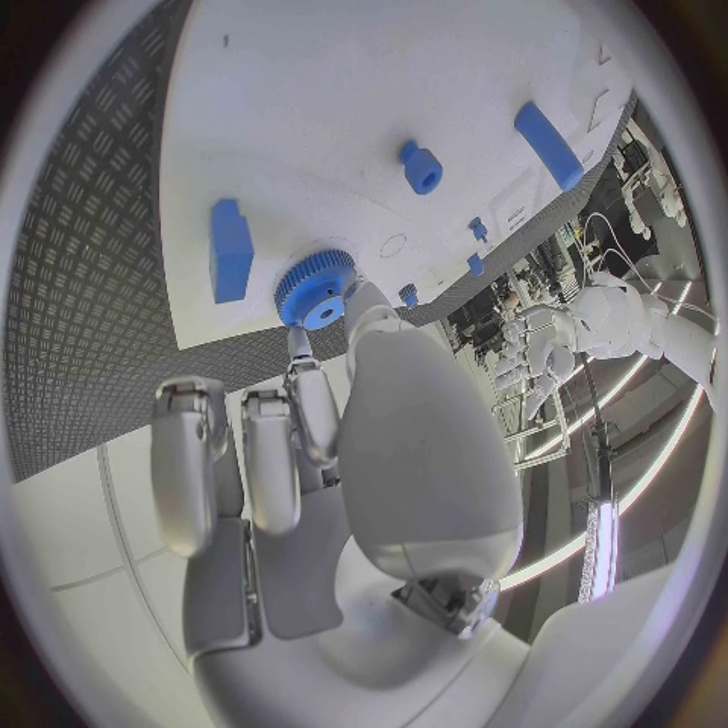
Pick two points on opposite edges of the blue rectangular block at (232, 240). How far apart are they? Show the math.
Physical size ≈ 3.0 cm
Edge pixels: (232, 199), (232, 301)
Size in the image = 301 - 199 = 102 px
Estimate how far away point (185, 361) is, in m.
0.129
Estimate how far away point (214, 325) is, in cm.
11.4
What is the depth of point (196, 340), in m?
0.114
